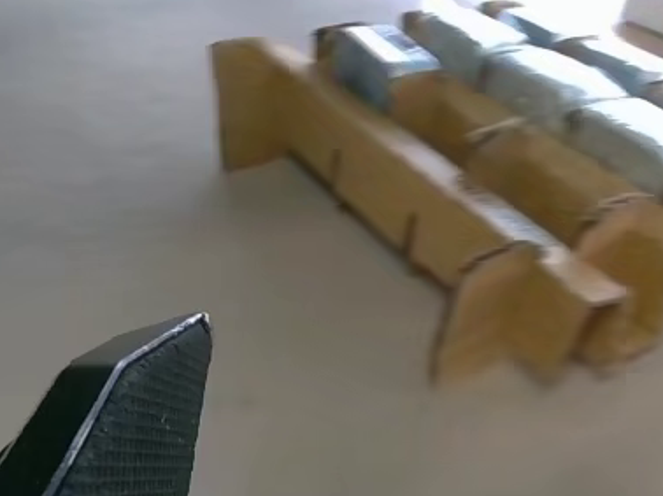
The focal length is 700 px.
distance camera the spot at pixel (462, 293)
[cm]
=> 17.9
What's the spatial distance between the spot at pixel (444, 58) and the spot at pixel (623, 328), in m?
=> 0.125
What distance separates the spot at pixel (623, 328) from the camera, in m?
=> 0.186
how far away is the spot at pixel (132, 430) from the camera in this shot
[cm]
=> 7.5
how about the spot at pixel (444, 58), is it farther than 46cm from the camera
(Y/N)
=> N
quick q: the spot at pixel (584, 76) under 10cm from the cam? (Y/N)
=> N
